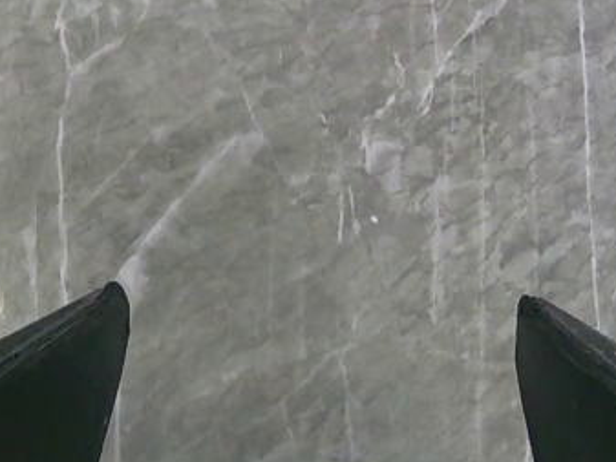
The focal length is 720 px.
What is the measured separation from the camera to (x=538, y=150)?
1.323 feet

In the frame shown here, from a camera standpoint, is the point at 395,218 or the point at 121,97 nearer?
the point at 121,97

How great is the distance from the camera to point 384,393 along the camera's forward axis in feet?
1.126

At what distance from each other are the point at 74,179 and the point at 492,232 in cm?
21.3

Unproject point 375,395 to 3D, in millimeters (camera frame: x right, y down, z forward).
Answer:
(33, 78, 341)

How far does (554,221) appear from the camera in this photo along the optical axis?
39.8 centimetres

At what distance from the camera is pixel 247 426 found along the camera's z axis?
318 mm

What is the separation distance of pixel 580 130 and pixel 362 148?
0.146 meters

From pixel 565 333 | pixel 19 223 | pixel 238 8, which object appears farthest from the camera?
pixel 238 8

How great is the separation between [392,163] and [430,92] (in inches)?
1.95

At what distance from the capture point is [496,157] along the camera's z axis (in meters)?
0.392

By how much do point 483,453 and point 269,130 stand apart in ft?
0.633

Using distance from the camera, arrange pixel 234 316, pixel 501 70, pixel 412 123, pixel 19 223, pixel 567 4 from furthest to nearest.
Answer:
pixel 567 4
pixel 501 70
pixel 412 123
pixel 234 316
pixel 19 223

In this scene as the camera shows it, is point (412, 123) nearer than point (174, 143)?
No

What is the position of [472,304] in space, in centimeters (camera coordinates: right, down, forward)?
(8.6, 3.8, 36.9)

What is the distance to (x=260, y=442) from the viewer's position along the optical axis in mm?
319

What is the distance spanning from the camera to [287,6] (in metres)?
0.364

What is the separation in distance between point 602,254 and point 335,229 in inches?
6.58

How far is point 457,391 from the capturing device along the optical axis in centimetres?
35.7

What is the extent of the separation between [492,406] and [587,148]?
0.166 metres

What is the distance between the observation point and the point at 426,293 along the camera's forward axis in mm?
361

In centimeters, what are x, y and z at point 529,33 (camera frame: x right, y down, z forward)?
(13.2, -11.8, 41.8)

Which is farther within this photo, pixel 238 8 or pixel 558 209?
pixel 558 209
